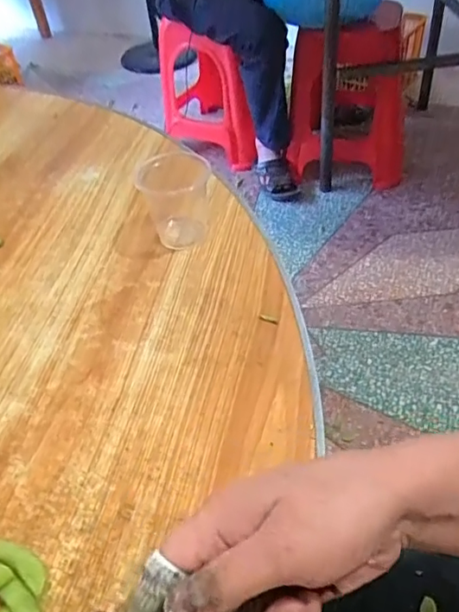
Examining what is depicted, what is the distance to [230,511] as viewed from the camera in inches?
9.29

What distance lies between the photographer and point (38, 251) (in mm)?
493

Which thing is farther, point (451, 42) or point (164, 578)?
point (451, 42)

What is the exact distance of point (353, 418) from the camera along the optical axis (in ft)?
3.76

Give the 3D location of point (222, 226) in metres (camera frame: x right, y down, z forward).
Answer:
(-0.006, -0.074, 0.497)

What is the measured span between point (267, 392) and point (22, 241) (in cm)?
28.2

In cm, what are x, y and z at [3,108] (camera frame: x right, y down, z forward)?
(-28.9, -25.2, 69.1)

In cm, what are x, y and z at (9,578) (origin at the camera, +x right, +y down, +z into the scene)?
(-11.8, 14.6, 29.1)

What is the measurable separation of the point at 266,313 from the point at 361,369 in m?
0.86

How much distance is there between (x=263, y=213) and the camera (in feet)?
5.36

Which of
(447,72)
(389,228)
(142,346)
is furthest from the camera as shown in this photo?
(447,72)

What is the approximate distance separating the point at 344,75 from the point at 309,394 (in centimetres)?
145.5

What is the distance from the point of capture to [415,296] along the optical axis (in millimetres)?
1351

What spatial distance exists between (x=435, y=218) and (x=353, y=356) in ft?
1.80

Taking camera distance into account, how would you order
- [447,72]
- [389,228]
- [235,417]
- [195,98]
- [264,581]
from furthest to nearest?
[195,98] > [447,72] > [389,228] > [235,417] > [264,581]

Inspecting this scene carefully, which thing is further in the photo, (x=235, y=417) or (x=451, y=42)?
(x=451, y=42)

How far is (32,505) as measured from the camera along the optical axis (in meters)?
0.33

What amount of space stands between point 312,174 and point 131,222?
117.8 cm

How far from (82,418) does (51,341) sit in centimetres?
7.8

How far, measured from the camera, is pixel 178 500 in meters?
0.32

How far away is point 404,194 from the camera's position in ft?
5.17

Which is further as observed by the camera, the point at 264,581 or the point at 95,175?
the point at 95,175

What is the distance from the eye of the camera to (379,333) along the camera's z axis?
1.29 metres
